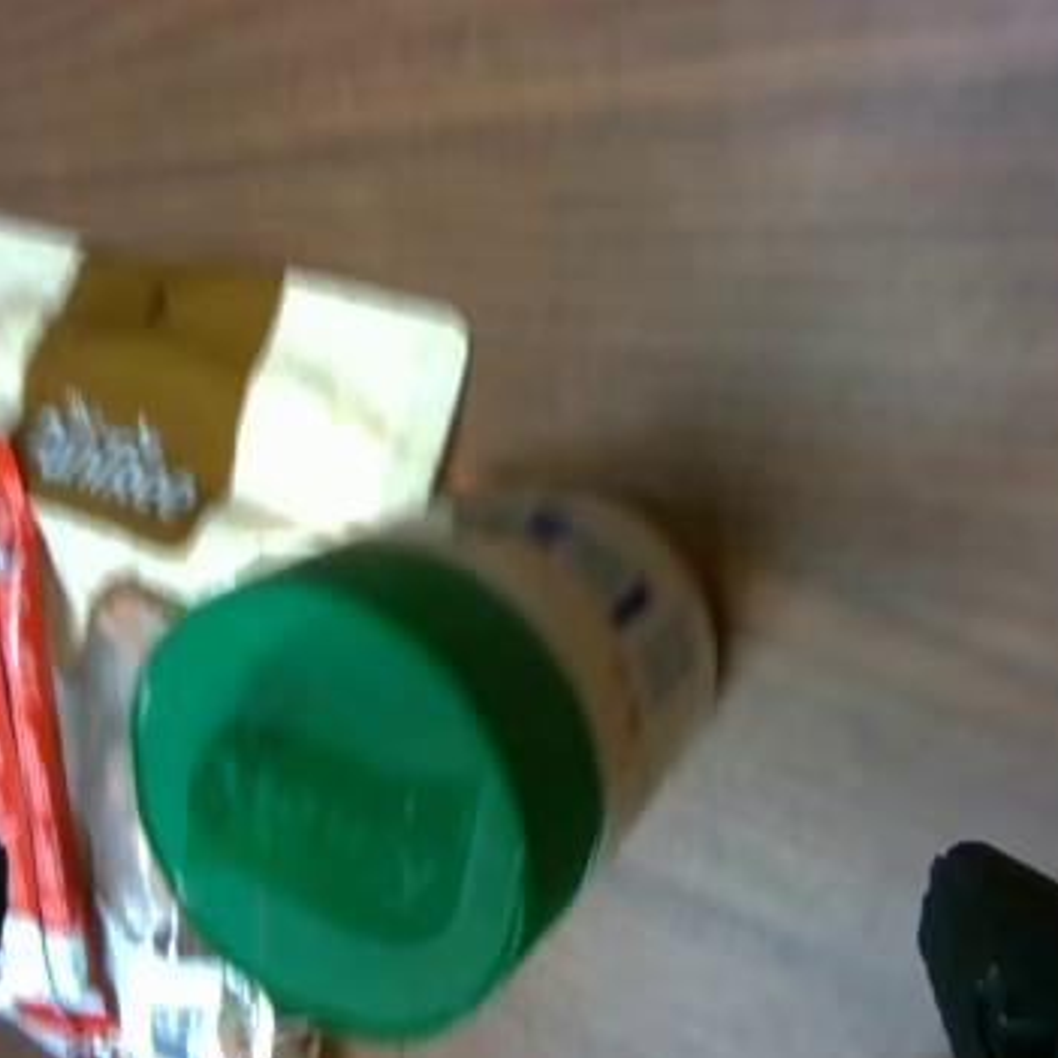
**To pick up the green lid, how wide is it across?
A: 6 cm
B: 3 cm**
A

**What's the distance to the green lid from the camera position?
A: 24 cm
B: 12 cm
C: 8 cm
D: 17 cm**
B

